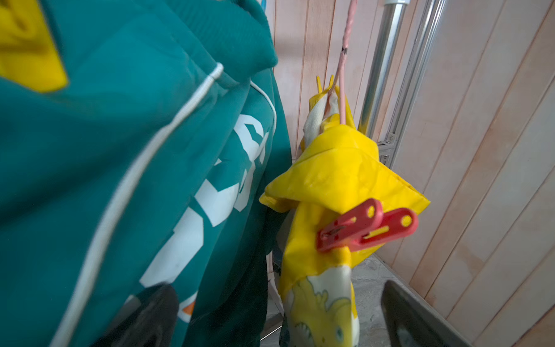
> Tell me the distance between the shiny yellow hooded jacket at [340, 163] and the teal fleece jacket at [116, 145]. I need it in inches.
4.1
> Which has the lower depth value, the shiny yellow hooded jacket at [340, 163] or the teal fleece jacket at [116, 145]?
teal fleece jacket
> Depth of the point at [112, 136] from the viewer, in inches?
2.6
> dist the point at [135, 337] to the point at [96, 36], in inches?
3.7
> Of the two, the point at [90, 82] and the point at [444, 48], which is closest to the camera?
point at [90, 82]
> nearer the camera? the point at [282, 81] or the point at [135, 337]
point at [135, 337]
